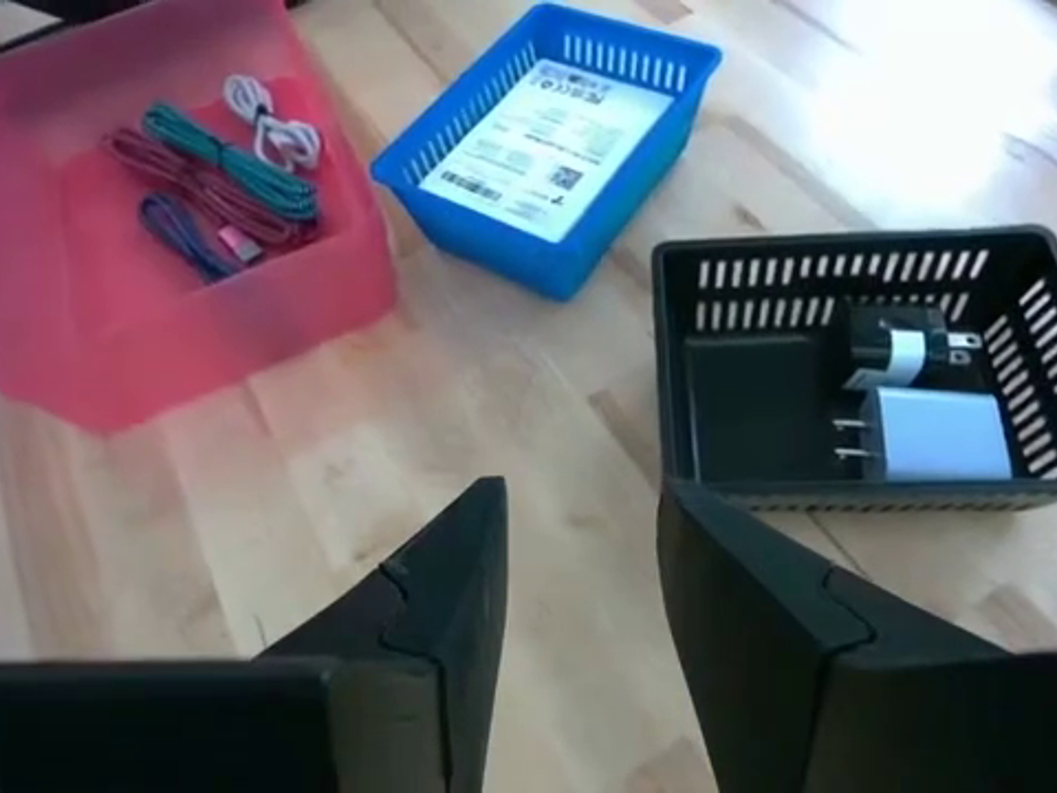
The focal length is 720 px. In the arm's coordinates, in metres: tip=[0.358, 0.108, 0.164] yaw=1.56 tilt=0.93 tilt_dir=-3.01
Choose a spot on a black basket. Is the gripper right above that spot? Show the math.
Black basket: pixel (747, 294)
Where the gripper would land: (647, 699)
Offset right in the picture ≈ 0.056 m
Offset up in the picture ≈ 0.157 m
Picture right, in the arm's axes = (cos(yaw), sin(yaw)) = (cos(1.56), sin(1.56)) = (0.011, 1.000)
Picture up, in the arm's axes = (-sin(yaw), cos(yaw)) = (-1.000, 0.011)
Move = offset right × picture right + offset up × picture up = 0.056 × (0.011, 1.000) + 0.157 × (-1.000, 0.011) = (-0.156, 0.058) m
Goal = tip + move = (0.358, 0.108) + (-0.156, 0.058) = (0.202, 0.166) m
Distance to move = √((-0.156)² + 0.058²) = 0.166 m
Lined up (within 0.02 m)? 0.166 ≥ 0.02, so no
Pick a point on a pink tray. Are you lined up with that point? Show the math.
Pink tray: pixel (62, 307)
Where the gripper would land: (647, 699)
Offset right in the picture ≈ -0.295 m
Offset up in the picture ≈ 0.198 m
Picture right, in the arm's axes = (cos(yaw), sin(yaw)) = (cos(1.56), sin(1.56)) = (0.011, 1.000)
Picture up, in the arm's axes = (-sin(yaw), cos(yaw)) = (-1.000, 0.011)
Move = offset right × picture right + offset up × picture up = -0.295 × (0.011, 1.000) + 0.198 × (-1.000, 0.011) = (-0.201, -0.293) m
Goal = tip + move = (0.358, 0.108) + (-0.201, -0.293) = (0.157, -0.185) m
Distance to move = √((-0.201)² + (-0.293)²) = 0.355 m
Lined up (within 0.02 m)? 0.355 ≥ 0.02, so no
